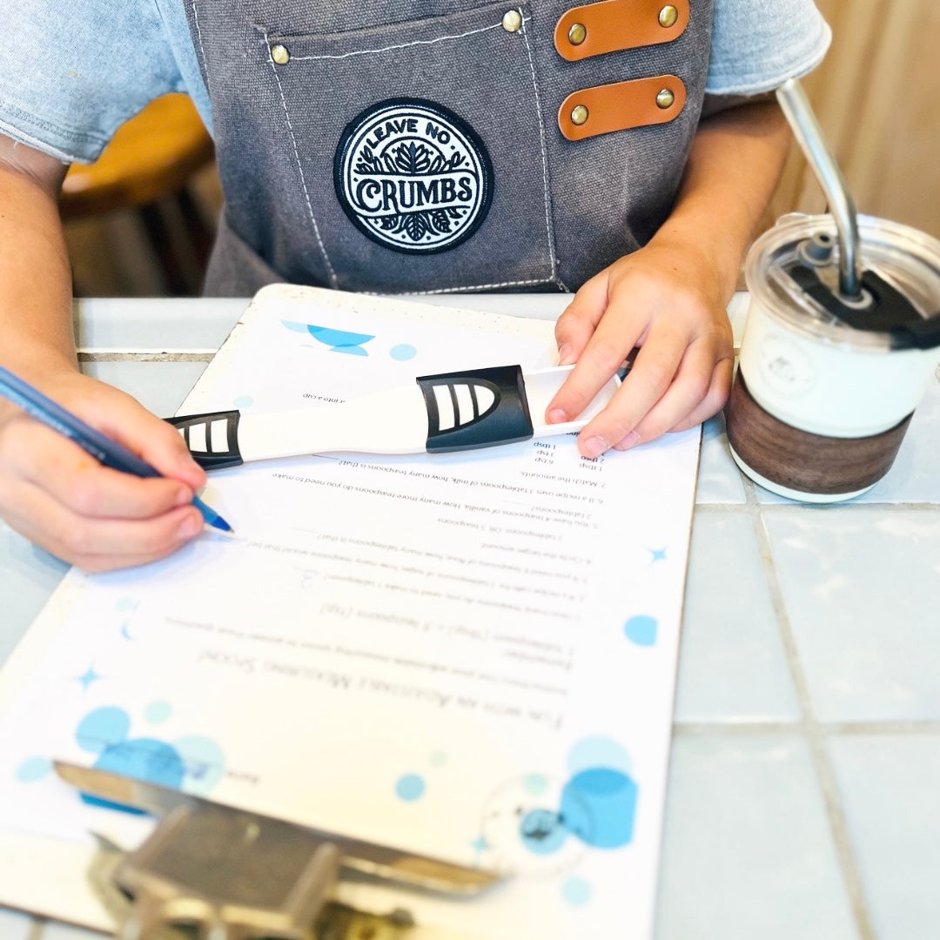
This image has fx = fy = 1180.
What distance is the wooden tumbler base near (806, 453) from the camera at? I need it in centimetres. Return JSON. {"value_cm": 54.2}
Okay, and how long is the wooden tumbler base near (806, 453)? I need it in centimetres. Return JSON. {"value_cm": 7.6}
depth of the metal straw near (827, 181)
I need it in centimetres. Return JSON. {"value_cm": 49.6}
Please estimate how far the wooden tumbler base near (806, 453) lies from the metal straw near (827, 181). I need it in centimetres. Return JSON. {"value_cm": 12.3}
